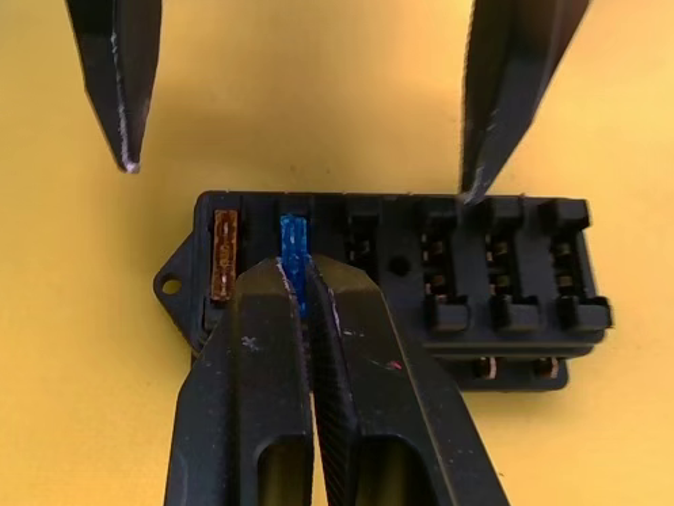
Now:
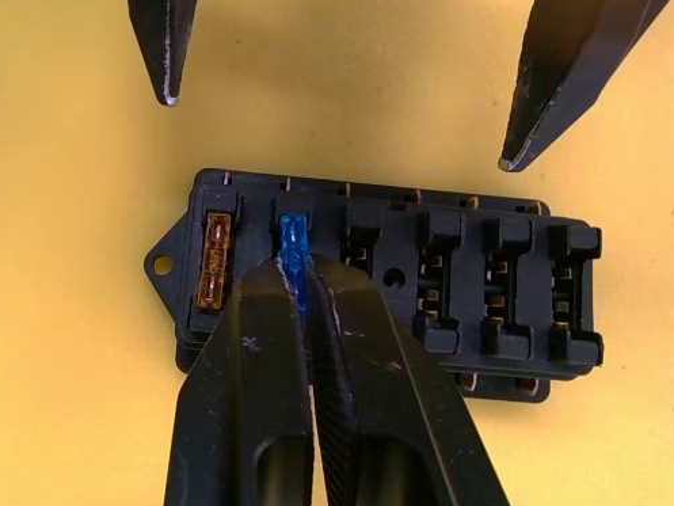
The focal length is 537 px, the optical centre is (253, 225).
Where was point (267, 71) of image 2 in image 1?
[242, 120]
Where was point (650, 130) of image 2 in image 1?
[600, 126]
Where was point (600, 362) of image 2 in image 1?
[611, 324]
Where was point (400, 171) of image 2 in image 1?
[379, 190]
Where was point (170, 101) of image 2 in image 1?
moved
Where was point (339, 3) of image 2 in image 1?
[298, 57]
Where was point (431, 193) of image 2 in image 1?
[411, 200]
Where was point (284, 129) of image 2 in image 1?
[264, 167]
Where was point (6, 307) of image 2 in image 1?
[11, 368]
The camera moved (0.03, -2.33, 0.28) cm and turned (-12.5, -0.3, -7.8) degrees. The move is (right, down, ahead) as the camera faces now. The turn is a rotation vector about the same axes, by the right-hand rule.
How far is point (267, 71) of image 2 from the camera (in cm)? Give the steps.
Match in image 1: (242, 120)
Lens distortion: small
Without the rotation = (242, 120) rotated by (12.5, 0.3, 7.8) degrees = (268, -9)
Parallax in y = -9 − 71 = -80 px
Pixels from centre = -9 − 225 = -234 px
Depth = (focal length × move down − pixels from centre × move ahead) / parallax = (537 × (-2.33) − (-234) × 0.28) / (-80) = (-1251.21 − (-65.52)) / (-80) = -1185.69 / (-80) = 14.8 cm
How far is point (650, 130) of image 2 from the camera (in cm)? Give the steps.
Match in image 1: (600, 126)
Lens distortion: small
Without the rotation = (600, 126) rotated by (12.5, 0.3, 7.8) degrees = (643, 50)
Parallax in y = 50 − 130 = -80 px
Pixels from centre = 50 − 225 = -175 px
Depth = (focal length × move down − pixels from centre × move ahead) / parallax = (537 × (-2.33) − (-175) × 0.28) / (-80) = (-1251.21 − (-49)) / (-80) = -1202.21 / (-80) = 15.0 cm
